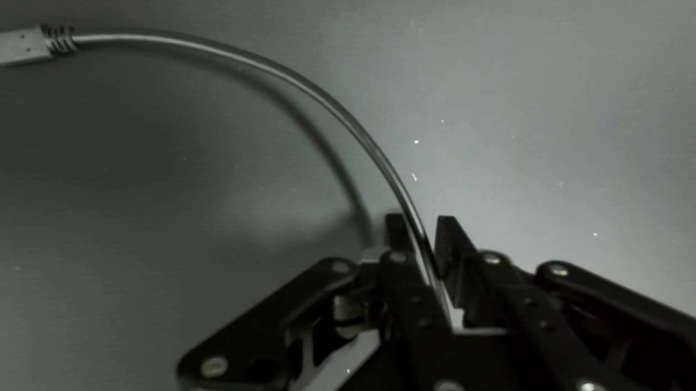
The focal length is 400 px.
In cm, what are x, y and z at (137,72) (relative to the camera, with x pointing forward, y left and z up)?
(16.7, 8.7, 5.1)

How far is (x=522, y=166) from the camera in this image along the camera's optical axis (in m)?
0.20

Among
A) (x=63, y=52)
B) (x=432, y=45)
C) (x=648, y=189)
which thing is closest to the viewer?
(x=63, y=52)

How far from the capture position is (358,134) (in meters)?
0.16

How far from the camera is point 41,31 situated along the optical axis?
0.497ft

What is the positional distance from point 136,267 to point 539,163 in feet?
0.63

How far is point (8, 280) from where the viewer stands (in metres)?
0.16

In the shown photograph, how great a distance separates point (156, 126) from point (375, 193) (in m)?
0.10

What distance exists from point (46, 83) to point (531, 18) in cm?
21.7

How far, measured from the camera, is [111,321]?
17.0 cm

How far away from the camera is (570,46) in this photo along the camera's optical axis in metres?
0.20

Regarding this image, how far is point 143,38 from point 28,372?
0.467 ft

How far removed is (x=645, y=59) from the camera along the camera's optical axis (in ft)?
0.69

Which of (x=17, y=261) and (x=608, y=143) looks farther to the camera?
(x=608, y=143)

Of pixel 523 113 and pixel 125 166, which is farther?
pixel 523 113

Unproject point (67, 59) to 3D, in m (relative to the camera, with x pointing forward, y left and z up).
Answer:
(0.162, 0.112, 0.054)

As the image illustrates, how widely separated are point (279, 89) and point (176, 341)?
11.8 cm

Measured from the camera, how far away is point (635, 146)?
212 mm

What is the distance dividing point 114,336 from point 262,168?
0.09 m

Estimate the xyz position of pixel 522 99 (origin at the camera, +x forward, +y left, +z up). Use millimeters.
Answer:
(199, -86, 48)

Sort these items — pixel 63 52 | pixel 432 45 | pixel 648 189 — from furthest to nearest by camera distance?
pixel 648 189 > pixel 432 45 > pixel 63 52

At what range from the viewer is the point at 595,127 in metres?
0.21

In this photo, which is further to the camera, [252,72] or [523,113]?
[523,113]
